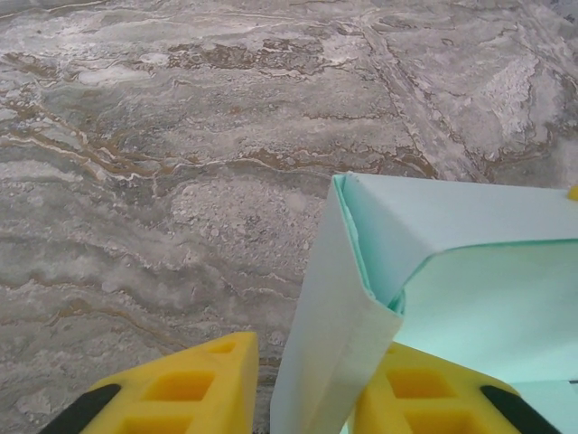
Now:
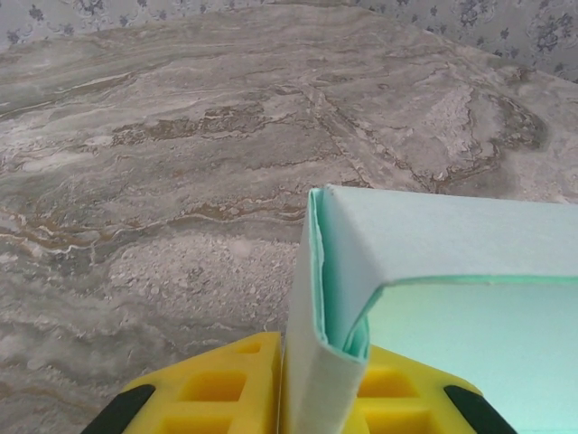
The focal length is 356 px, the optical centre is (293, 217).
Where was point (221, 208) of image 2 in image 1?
[278, 156]
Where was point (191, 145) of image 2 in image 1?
[249, 79]
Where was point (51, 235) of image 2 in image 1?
[112, 159]
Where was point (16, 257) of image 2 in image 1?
[81, 177]
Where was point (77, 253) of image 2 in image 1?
[139, 182]
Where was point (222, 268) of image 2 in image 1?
[278, 220]
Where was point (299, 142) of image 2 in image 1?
[357, 94]
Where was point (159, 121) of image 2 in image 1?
[216, 45]
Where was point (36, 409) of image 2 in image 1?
[114, 327]
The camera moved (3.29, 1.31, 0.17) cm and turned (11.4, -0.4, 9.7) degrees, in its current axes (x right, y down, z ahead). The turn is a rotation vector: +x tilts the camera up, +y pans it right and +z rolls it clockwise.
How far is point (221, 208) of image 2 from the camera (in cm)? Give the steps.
Same point in image 1: (278, 156)
Lens distortion: small
Without the rotation = (278, 156) rotated by (-11.4, 0.4, -9.7) degrees = (277, 230)
Disparity in x = 277 - 221 = 56 px
Pixels from centre = 277 - 293 = -16 px
Depth = (focal length · move right - pixels from centre · move ahead) / disparity = (356 · 3.29 - (-16) · 0.17) / 56 = (1171.24 - (-2.72)) / 56 = 1173.96 / 56 = 21.0 cm
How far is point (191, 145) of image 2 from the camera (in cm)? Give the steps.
Same point in image 1: (249, 79)
Lens distortion: small
Without the rotation = (249, 79) rotated by (-11.4, 0.4, -9.7) degrees = (238, 164)
Disparity in x = 238 - 191 = 47 px
Pixels from centre = 238 - 293 = -55 px
Depth = (focal length · move right - pixels from centre · move ahead) / disparity = (356 · 3.29 - (-55) · 0.17) / 47 = (1171.24 - (-9.35)) / 47 = 1180.59 / 47 = 25.1 cm
